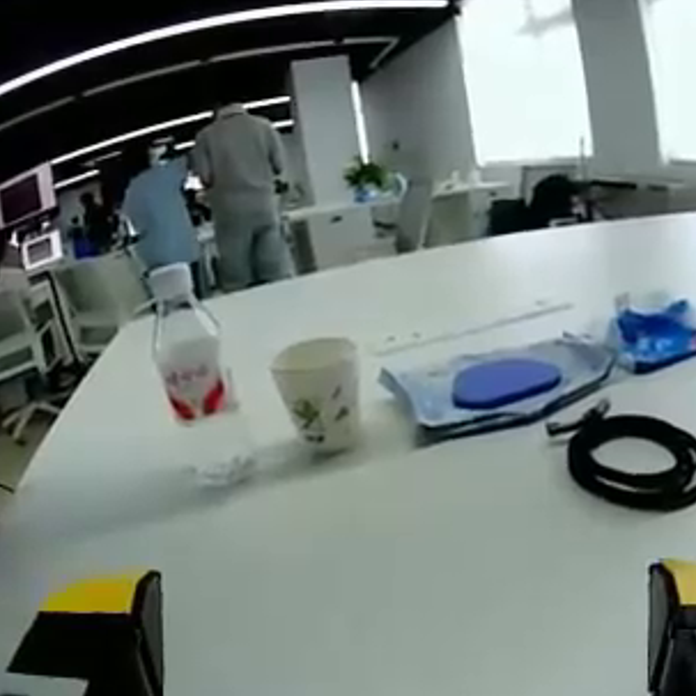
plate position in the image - Not visible.
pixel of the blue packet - x=662, y=331
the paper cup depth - 37.1 centimeters.
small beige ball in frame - No.
